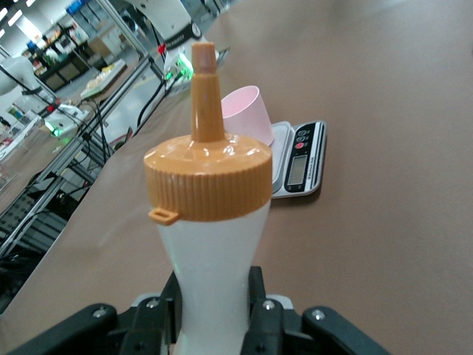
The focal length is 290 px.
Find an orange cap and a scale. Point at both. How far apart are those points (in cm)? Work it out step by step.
Orange cap: at (208, 175), depth: about 9.5 cm
Scale: at (298, 146), depth: about 44.0 cm
Offset in the image plane: about 11.3 cm
Depth offset = 44.0 - 9.5 = 34.5 cm
Distance = sqrt(offset in the image plane^2 + depth offset^2) = sqrt(11.3^2 + 34.5^2) = 36.3 cm
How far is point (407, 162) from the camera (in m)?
0.350
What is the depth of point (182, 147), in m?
0.110
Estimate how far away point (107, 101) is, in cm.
158.8
